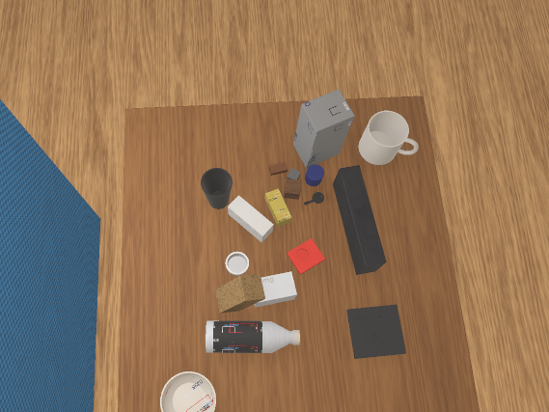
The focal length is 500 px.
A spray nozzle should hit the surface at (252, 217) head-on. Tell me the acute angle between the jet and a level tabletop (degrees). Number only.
90
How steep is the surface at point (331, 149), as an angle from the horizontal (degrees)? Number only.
90
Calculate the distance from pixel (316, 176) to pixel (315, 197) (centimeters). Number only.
5.2
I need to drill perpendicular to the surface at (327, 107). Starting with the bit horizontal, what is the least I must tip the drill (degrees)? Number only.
90
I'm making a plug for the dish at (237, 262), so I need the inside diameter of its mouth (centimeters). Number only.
4.4
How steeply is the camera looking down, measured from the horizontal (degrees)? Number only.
69
